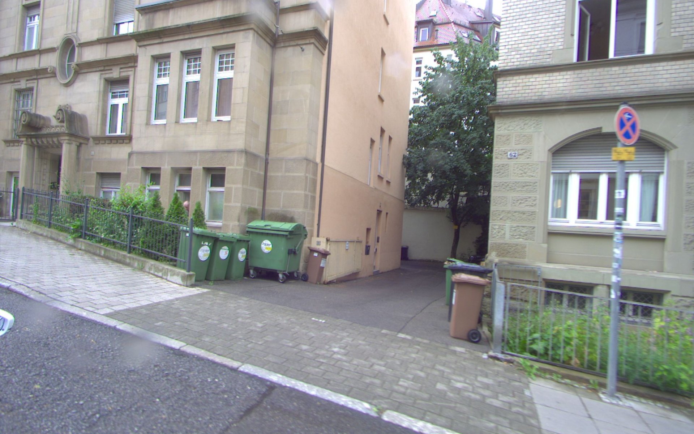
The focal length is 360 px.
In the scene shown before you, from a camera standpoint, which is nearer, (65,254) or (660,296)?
(660,296)

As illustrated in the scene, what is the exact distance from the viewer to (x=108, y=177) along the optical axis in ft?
40.8

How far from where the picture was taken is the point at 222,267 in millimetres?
7852

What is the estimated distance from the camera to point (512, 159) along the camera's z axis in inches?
309

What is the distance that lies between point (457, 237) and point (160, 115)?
1825 cm

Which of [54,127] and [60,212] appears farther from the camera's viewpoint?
[54,127]

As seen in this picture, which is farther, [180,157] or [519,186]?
[180,157]

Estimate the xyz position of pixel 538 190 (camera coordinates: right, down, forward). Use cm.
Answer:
(406, -75, 763)

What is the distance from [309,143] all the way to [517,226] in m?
5.63

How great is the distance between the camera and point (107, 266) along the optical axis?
7.47 meters

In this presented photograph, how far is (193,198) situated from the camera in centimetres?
961

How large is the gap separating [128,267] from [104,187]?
262 inches

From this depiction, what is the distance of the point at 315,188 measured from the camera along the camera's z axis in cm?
1015

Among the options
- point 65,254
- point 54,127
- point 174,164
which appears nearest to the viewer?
point 65,254

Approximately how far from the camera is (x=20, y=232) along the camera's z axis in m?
10.3

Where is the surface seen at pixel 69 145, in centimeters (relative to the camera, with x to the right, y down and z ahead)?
(-950, -267, 1215)

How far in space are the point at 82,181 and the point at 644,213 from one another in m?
16.4

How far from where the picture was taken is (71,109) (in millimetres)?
13002

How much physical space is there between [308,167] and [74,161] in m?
8.75

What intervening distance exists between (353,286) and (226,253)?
4.58 metres

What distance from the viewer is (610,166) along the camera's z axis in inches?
290

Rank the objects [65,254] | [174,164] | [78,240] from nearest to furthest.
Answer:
[65,254] → [78,240] → [174,164]

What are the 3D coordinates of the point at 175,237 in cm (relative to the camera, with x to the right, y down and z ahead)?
(-370, 23, 764)
